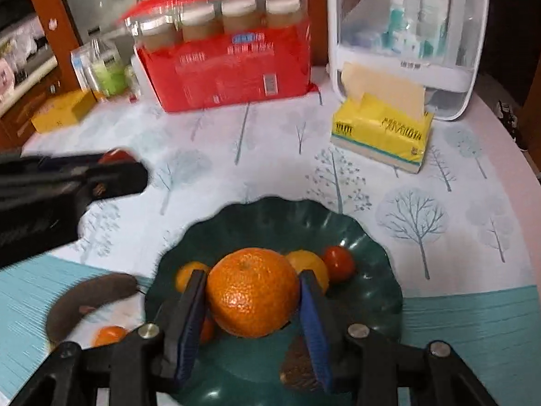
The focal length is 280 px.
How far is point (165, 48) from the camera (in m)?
0.39
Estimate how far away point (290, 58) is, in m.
0.42
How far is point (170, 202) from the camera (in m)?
0.37
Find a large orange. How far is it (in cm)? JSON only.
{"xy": [252, 290], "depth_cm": 10.0}
